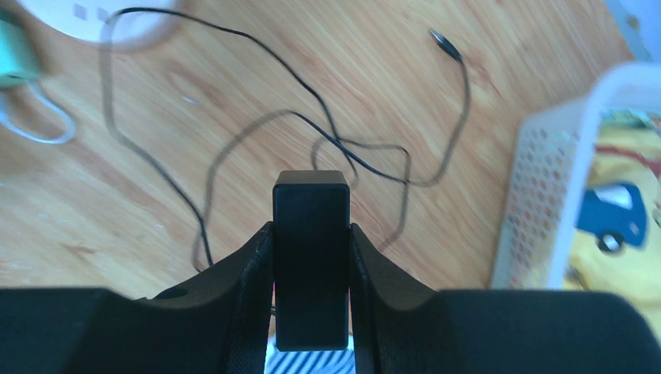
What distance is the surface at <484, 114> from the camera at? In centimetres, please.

33.4

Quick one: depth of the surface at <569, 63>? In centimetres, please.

34.6

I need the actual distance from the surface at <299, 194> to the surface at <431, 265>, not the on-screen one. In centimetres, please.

27.0

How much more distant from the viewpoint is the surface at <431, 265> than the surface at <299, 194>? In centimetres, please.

23.0

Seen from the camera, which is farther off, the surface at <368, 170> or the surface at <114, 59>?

surface at <368, 170>

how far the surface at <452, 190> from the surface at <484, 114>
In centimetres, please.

8.1

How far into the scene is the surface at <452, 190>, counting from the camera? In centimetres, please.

34.3

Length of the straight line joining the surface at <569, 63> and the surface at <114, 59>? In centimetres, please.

41.8

